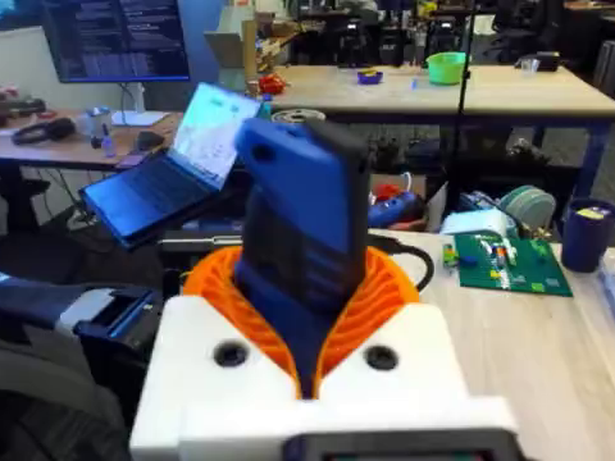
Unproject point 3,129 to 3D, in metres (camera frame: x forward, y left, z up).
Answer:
(1.957, 1.304, 0.432)

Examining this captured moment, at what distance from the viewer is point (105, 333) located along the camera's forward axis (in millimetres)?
362

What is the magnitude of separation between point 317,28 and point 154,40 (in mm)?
3224

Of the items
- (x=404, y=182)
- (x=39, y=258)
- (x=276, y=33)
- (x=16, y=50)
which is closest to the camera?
(x=404, y=182)

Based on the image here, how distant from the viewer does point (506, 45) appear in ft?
19.476

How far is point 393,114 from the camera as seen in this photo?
93.37 inches

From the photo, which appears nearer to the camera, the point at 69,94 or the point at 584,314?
the point at 584,314

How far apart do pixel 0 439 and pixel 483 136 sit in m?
2.810

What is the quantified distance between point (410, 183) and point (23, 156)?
1.367 m

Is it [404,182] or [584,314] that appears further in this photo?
[404,182]

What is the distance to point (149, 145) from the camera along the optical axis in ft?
5.578

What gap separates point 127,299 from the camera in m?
0.403

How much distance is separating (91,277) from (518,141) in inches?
104.98

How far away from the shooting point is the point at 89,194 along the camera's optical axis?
1109mm

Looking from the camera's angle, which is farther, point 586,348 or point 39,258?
point 39,258

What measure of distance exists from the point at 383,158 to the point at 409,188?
7.879ft

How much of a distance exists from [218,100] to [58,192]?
2.172m

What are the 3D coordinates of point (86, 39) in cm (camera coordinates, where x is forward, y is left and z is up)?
(187.1, 90.2, 78.3)

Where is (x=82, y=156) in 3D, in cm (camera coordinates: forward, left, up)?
(163.5, 79.9, 26.2)

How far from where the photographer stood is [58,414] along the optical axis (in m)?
1.625

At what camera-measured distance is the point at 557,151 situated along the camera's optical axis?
3.750 metres

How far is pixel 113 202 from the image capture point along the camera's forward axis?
1.059 m

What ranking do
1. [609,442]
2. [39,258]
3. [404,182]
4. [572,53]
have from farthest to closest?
1. [572,53]
2. [39,258]
3. [404,182]
4. [609,442]
